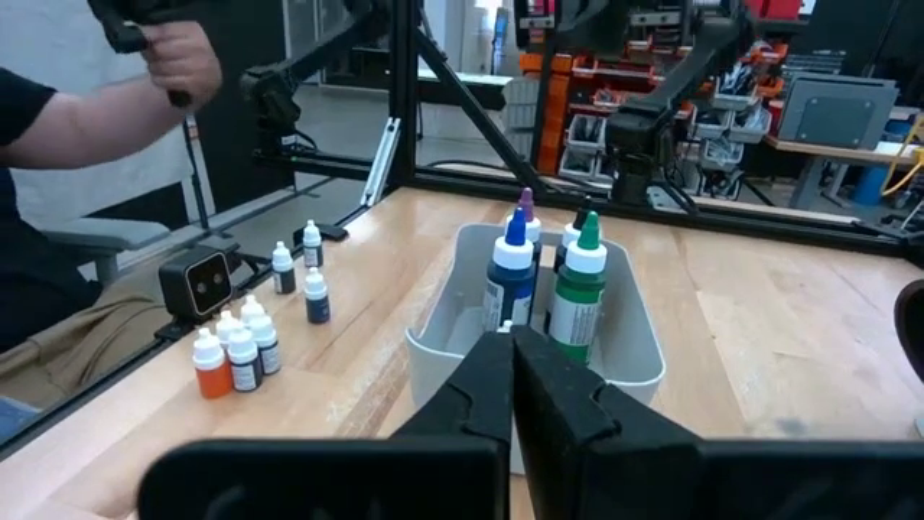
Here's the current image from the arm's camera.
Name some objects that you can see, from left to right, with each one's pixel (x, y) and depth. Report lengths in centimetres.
- black cube camera: [195, 283], 36.9 cm
- blue glue bottle: [318, 305], 38.9 cm
- blue glue bottle: [511, 270], 32.0 cm
- blue glue bottle: [533, 226], 35.9 cm
- green glue bottle: [581, 282], 32.2 cm
- gray plastic bin: [627, 353], 30.4 cm
- gray plastic bin: [700, 130], 198.4 cm
- gray plastic bin: [709, 161], 200.7 cm
- gray plastic bin: [719, 101], 192.1 cm
- gray plastic bin: [737, 133], 192.6 cm
- gray metal box: [823, 110], 183.7 cm
- blue bucket: [868, 189], 314.0 cm

